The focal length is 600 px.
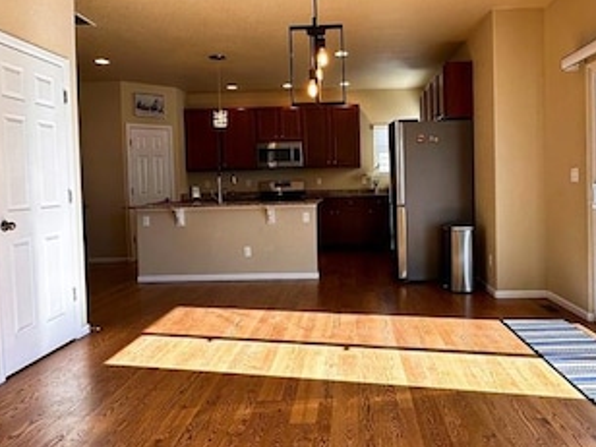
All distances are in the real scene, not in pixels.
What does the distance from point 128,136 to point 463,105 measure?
5.00 m

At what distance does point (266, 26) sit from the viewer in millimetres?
5903

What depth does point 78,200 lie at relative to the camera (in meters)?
4.74

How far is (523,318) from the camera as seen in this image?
15.4ft

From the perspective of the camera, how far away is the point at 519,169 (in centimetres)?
535

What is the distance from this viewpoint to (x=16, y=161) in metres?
3.88

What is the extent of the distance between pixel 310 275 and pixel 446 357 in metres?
3.54

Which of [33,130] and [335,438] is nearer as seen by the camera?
[335,438]

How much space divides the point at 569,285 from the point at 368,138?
5697 millimetres

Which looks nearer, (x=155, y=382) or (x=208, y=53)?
(x=155, y=382)

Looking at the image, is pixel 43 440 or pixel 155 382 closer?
pixel 43 440

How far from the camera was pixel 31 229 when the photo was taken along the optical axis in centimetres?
406

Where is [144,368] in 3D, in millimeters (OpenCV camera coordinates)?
(-943, 897, 3851)

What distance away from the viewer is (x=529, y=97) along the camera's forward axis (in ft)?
17.3

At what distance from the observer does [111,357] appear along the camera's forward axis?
4157 mm

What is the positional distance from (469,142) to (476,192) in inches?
22.5

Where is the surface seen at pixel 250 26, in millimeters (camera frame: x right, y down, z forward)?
(-455, -1961, 5895)

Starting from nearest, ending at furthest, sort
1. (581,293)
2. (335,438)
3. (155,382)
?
1. (335,438)
2. (155,382)
3. (581,293)

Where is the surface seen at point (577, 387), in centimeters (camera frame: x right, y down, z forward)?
(149, 87, 311)

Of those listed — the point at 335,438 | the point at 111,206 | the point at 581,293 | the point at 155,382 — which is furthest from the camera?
the point at 111,206

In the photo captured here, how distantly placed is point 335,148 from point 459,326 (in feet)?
18.4

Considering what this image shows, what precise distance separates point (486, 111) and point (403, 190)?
1277 mm

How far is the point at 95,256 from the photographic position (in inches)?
362
